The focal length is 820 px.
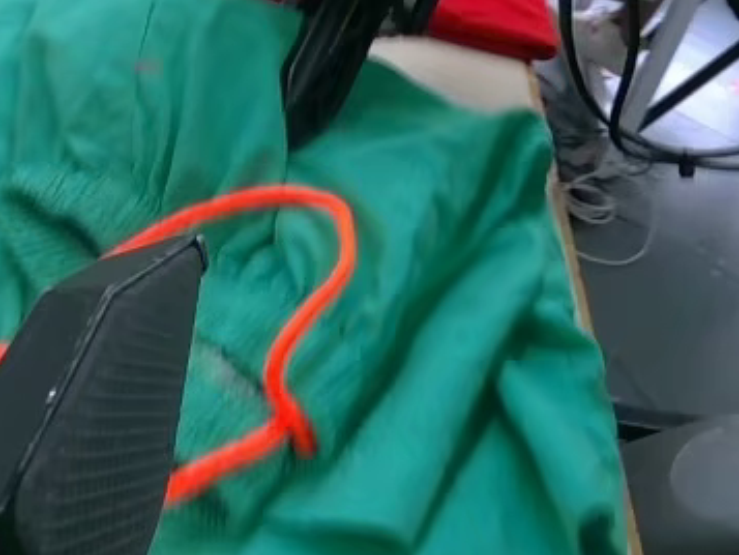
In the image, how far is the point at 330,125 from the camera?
321 millimetres

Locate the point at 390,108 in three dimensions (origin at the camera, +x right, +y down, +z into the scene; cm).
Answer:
(0.8, -7.0, 33.4)

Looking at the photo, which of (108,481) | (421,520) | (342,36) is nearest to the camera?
(108,481)

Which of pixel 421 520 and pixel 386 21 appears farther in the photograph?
pixel 386 21

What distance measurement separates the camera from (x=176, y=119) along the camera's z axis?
289mm

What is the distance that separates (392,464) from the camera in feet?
0.76

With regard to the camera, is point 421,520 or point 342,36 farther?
point 342,36

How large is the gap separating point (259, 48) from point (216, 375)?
0.449 feet

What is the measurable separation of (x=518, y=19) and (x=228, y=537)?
0.35 m

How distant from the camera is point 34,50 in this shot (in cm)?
29.4

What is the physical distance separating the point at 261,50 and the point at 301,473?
0.540ft

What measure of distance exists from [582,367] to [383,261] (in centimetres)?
7.4

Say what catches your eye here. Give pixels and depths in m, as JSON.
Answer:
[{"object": "shorts", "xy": [417, 322], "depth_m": 0.269}]

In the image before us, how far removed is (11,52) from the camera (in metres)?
0.30

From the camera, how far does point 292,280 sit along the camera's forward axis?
0.869 feet

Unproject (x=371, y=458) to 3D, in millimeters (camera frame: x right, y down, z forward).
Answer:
(1, 50, 231)

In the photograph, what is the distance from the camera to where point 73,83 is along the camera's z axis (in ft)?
0.94

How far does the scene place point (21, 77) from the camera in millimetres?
292
